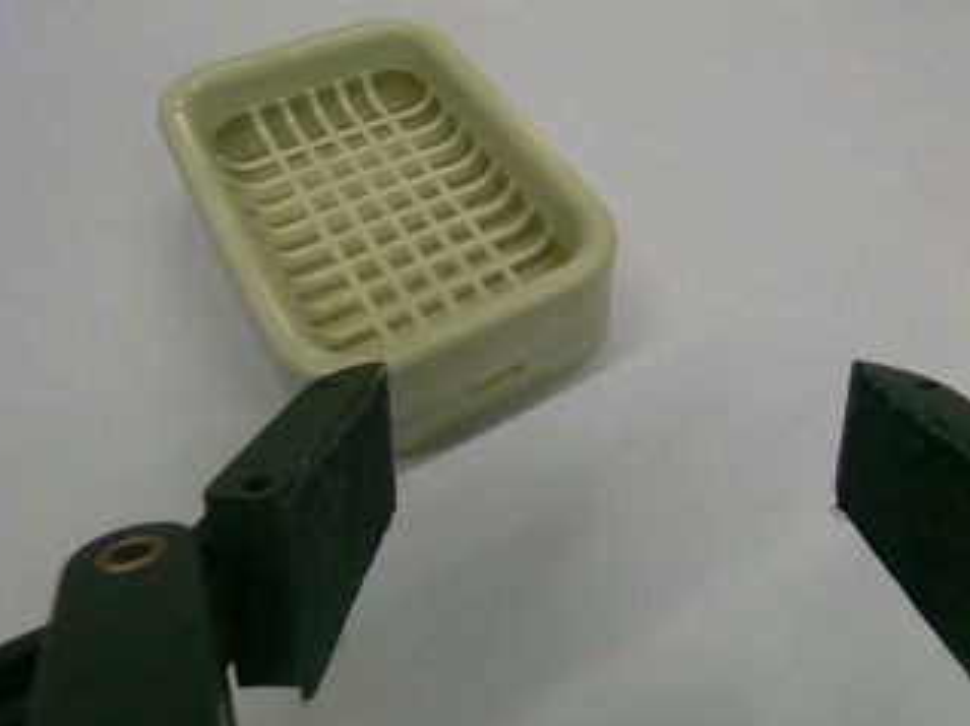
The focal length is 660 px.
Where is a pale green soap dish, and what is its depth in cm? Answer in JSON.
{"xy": [413, 230], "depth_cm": 18.2}
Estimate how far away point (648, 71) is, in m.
0.249
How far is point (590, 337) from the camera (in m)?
0.167
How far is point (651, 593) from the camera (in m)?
0.141
